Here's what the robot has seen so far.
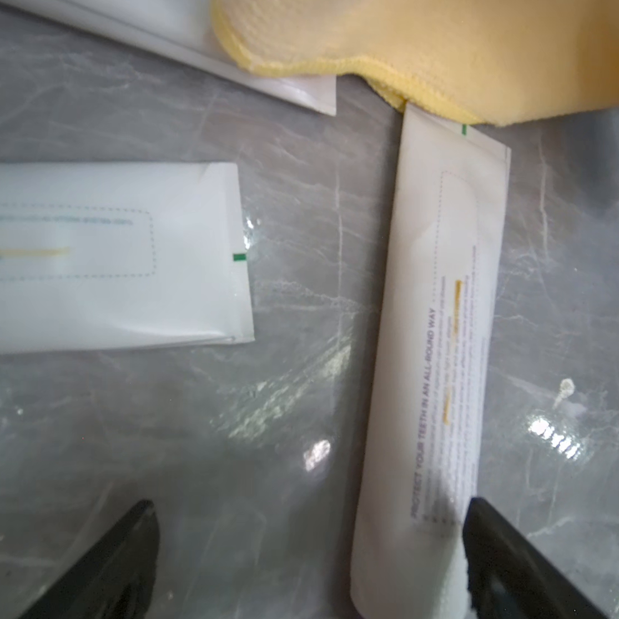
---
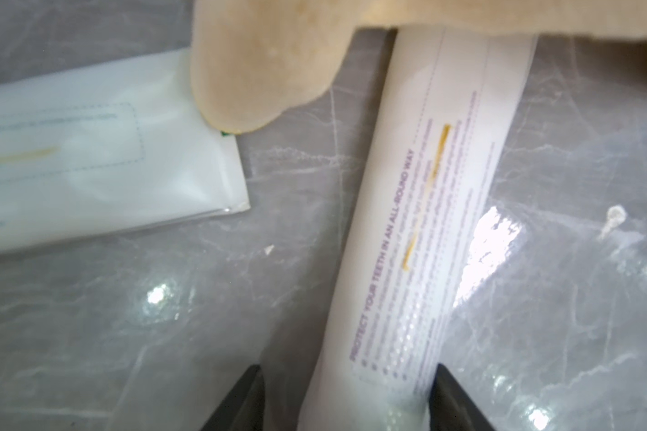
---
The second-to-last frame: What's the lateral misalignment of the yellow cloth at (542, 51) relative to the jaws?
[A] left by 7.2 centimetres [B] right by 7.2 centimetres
B
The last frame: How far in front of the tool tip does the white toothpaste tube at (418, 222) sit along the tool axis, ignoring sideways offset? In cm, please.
1.4 centimetres
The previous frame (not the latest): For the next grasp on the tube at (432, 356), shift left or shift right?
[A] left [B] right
B
